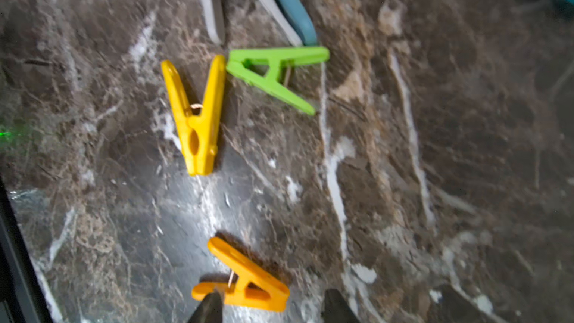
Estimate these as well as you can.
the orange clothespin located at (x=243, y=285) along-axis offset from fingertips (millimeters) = 25
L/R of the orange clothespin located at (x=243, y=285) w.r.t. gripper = left
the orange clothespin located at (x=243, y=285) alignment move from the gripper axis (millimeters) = 14 to the left / 20 down
